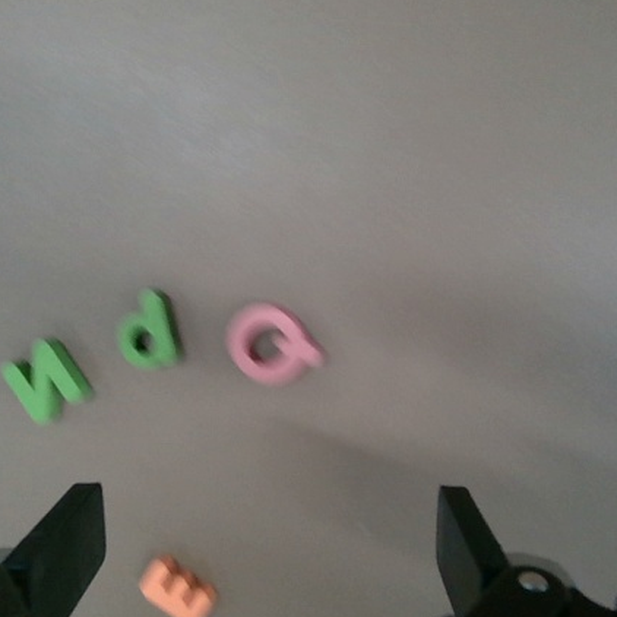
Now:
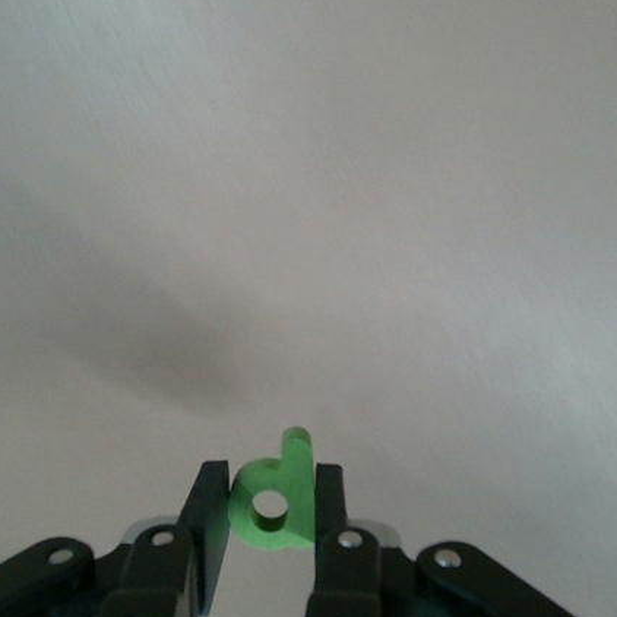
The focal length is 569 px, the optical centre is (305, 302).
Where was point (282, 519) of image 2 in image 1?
moved
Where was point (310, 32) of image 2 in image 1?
[588, 322]
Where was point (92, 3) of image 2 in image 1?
[400, 353]
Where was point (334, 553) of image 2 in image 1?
on the gripper
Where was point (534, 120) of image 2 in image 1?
out of view
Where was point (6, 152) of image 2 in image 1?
[360, 480]
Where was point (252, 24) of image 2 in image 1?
[535, 330]
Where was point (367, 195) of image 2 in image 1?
out of view
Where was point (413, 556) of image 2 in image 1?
on the gripper
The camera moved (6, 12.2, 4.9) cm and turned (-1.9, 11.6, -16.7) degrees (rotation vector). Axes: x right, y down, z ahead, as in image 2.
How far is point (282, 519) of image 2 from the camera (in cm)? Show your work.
Same point in image 1: it moved, so can't triangulate
Depth by eye ≈ 15.5 cm
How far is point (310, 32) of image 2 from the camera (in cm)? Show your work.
Same point in image 1: (588, 322)
Lens distortion: small
With the camera's turn undone = (588, 322) rotated by (1.9, -11.6, 16.7) degrees = (443, 361)
Parallax in y = 361 - 32 = 329 px
Pixels from centre = 361 - 302 = 59 px
Depth = (focal length × move down - pixels from centre × move ahead) / parallax = (569 × 12.2 - 59 × 4.9) / 329 = (6941.8 - 289.1) / 329 = 6652.7 / 329 = 20.2 cm
